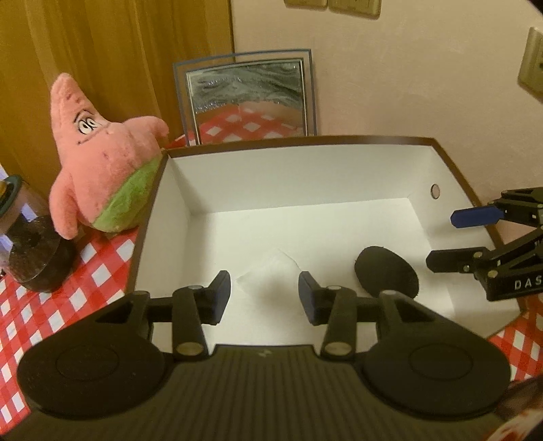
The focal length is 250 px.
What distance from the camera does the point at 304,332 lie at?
0.803 feet

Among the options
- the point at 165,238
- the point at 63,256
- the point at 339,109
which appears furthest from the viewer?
the point at 339,109

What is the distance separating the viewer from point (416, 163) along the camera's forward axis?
0.292 meters

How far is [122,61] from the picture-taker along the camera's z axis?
0.308 m

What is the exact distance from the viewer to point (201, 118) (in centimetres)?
37.0

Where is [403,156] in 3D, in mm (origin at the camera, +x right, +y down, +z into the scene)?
(179, -75, 287)

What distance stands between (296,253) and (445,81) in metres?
0.316

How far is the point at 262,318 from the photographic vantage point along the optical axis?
0.257 metres

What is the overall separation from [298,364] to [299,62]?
1.338 feet

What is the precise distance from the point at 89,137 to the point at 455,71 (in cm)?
49.2

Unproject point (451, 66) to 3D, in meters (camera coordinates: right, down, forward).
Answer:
(0.248, -0.196, 0.222)

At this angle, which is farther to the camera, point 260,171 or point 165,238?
point 260,171

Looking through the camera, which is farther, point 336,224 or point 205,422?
point 336,224

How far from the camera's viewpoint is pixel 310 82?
0.368 m

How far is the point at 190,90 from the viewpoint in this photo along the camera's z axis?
34.4 cm

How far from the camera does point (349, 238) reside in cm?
31.7

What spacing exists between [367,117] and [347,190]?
0.150 meters

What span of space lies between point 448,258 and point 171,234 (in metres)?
0.266

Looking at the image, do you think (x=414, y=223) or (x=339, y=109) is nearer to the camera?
(x=414, y=223)

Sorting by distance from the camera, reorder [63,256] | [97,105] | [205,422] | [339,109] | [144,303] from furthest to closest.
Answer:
[339,109] > [97,105] > [63,256] > [144,303] > [205,422]

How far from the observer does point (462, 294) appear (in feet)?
0.739

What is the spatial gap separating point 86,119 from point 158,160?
129mm

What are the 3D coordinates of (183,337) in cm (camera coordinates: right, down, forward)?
(-2.3, 3.5, 6.4)
